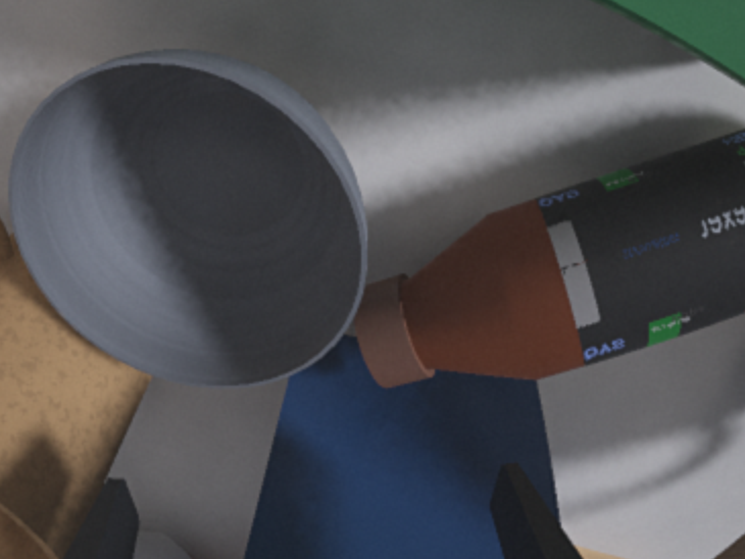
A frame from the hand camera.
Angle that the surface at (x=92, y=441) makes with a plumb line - 1 degree
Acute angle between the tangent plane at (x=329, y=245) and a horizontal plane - 61 degrees
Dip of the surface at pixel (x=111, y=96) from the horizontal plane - 63 degrees
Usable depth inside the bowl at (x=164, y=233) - 4.5 centimetres
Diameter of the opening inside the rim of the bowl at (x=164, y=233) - 8.5 centimetres
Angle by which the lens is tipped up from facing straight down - 36 degrees
